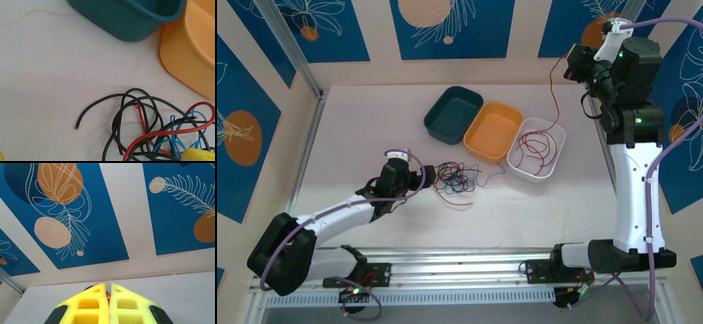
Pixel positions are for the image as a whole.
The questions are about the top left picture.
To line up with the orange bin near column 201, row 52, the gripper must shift right.
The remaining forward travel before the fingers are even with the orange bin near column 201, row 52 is 0.140 meters.
